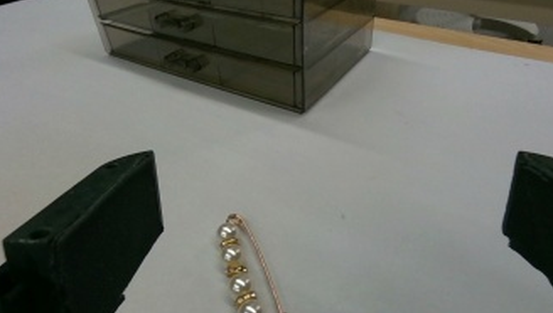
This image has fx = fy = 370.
Distance of the smoky drawer box near x=231, y=9 from the lens? (Unit: cm) Number only. 25.5
How far away from the viewer does the surface at x=439, y=133 sit? (Unit: cm) Number only. 24.6
Judging by depth only, is the pin near x=243, y=285 nearer to the viewer than the surface at x=132, y=34? Write 1 for yes and 0 for no. 1
Nearer to camera: the surface at x=233, y=187, or the surface at x=132, y=286? surface at x=132, y=286
The surface at x=59, y=93 is how far from the camera? (Unit: cm) Number only. 32.2
Which is closer: the surface at x=105, y=179, the surface at x=32, y=41? surface at x=105, y=179
